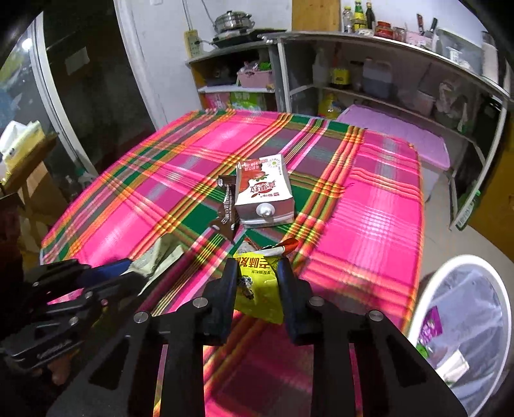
Operator: If a waterline drawn on the image rose steadily from its bottom edge, which of the brown wrapper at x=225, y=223 or the yellow snack packet at x=257, y=297 would it reach first?
Robot: the yellow snack packet
Operator: In a Cartesian frame with y pointing up over the image, would subtracting the y of the yellow snack packet at x=257, y=297 from the y of the brown wrapper give a positive or negative number?
Robot: positive
Operator: When painting this scene from back to front, would the yellow snack packet at x=257, y=297 be painted before the brown wrapper?
Robot: no
